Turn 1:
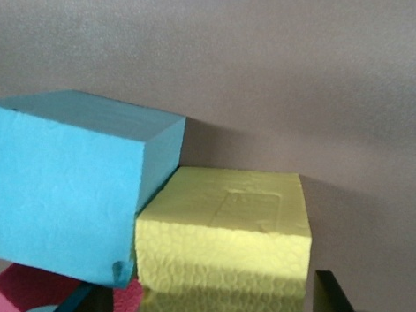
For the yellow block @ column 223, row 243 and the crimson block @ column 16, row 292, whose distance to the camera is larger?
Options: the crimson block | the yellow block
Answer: the crimson block
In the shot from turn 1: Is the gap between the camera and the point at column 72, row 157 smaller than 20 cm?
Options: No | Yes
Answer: Yes
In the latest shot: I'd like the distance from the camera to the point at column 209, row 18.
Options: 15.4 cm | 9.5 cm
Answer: 15.4 cm
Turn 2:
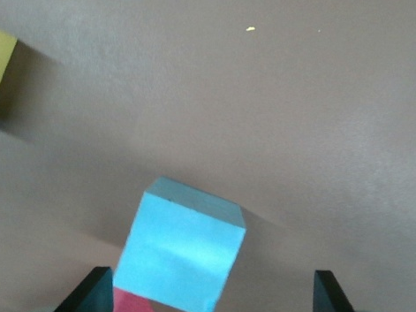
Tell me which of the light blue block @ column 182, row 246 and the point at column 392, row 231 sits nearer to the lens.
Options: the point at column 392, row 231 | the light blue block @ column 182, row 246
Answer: the light blue block @ column 182, row 246
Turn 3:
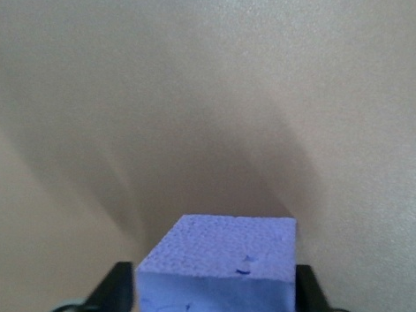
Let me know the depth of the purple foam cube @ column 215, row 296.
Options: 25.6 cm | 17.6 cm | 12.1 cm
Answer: 12.1 cm
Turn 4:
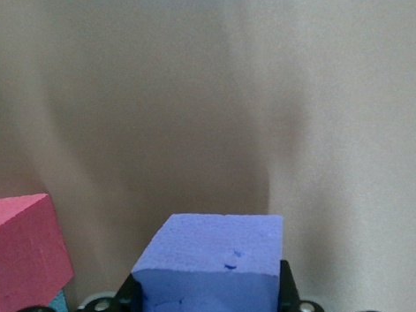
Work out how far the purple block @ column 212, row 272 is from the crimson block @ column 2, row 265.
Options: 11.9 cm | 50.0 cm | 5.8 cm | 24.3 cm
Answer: 11.9 cm
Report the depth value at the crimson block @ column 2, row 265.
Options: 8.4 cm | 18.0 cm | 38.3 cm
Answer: 18.0 cm
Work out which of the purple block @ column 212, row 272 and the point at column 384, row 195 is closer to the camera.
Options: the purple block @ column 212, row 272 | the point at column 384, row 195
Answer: the purple block @ column 212, row 272
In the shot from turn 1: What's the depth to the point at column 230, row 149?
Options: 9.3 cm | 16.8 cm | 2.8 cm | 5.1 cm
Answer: 16.8 cm
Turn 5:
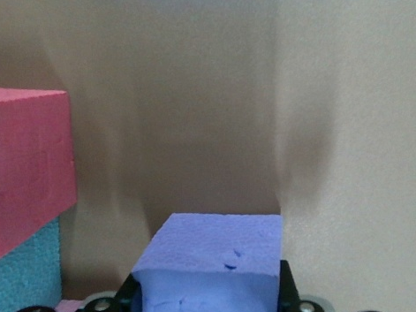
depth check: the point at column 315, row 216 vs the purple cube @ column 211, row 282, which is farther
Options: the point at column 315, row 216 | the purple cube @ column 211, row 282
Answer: the point at column 315, row 216
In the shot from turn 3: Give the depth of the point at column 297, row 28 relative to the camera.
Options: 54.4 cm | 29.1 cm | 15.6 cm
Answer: 15.6 cm
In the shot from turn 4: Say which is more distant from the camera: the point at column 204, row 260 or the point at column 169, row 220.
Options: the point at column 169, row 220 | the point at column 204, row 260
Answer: the point at column 169, row 220
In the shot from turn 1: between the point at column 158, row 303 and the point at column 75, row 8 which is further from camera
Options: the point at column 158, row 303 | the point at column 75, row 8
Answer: the point at column 75, row 8
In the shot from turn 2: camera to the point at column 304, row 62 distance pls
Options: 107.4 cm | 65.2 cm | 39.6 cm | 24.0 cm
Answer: 24.0 cm
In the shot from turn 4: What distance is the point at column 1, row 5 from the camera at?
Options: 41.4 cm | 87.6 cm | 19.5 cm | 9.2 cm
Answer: 19.5 cm
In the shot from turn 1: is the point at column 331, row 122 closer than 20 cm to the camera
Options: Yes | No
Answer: Yes
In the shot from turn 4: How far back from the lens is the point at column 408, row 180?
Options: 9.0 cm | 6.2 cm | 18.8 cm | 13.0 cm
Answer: 18.8 cm
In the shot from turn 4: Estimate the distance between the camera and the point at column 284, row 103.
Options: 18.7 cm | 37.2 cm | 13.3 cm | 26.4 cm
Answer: 18.7 cm
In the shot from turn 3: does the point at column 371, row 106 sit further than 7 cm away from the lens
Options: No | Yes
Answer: Yes
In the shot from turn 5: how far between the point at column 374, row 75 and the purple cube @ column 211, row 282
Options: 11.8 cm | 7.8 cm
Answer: 11.8 cm
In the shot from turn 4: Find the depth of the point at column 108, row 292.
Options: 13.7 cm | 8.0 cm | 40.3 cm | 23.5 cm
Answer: 23.5 cm
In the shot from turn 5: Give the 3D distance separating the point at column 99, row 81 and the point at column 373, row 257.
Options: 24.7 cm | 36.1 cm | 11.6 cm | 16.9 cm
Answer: 16.9 cm
